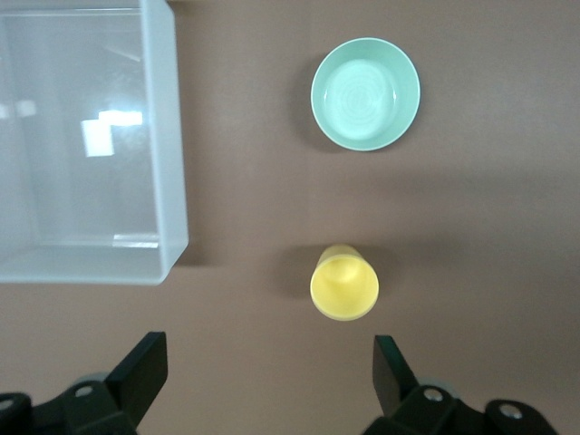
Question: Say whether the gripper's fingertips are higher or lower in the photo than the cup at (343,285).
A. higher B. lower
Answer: B. lower

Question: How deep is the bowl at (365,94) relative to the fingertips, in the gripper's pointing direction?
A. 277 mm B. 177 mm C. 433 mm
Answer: A. 277 mm

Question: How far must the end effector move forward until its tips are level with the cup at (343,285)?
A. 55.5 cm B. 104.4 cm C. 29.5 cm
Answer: C. 29.5 cm

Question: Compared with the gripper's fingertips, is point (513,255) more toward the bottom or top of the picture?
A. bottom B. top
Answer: B. top

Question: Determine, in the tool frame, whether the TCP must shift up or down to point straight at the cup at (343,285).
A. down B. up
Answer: A. down

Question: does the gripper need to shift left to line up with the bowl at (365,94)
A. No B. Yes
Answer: A. No

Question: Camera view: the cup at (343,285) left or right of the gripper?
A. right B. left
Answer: A. right

